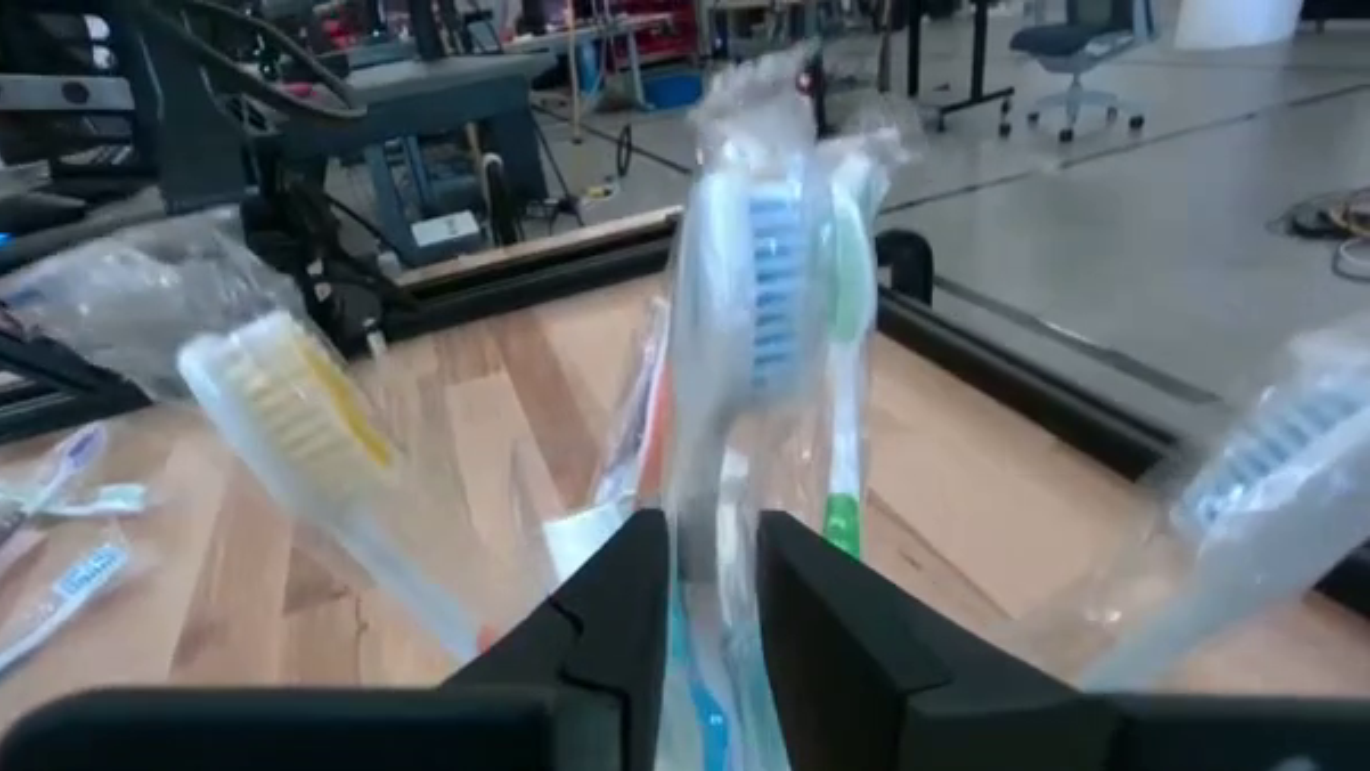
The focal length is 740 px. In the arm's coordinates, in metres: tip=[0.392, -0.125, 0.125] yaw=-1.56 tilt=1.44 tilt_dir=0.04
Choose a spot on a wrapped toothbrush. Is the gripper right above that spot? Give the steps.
Wrapped toothbrush: pixel (760, 254)
Spot straight below the gripper: (712, 538)
Gap right in the image ≈ 0.011 m
Gap up in the image ≈ 0.005 m
Image right, in the arm's axes = (cos(yaw), sin(yaw)) = (cos(-1.56), sin(-1.56)) = (0.011, -1.000)
Image up, in the arm's axes = (-sin(yaw), cos(yaw)) = (1.000, 0.011)
Move = gap right · image right + gap up · image up = 0.011 · (0.011, -1.000) + 0.005 · (1.000, 0.011) = (0.005, -0.011) m
Goal = tip + move = (0.392, -0.125) + (0.005, -0.011) = (0.397, -0.136) m
Length of the move = √(0.005² + (-0.011)²) = 0.012 m
Lined up (within 0.02 m)? 0.012 < 0.02, so yes
